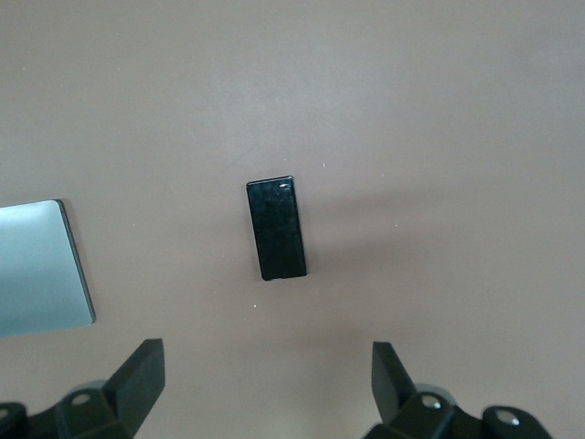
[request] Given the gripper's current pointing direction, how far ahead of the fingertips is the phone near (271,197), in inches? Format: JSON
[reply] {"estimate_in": 15.1}
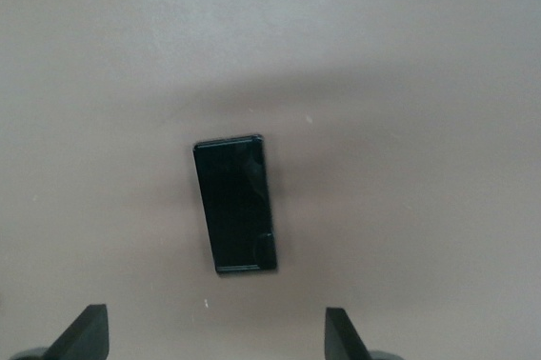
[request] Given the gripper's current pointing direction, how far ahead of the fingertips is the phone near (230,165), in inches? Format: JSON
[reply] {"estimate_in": 8.8}
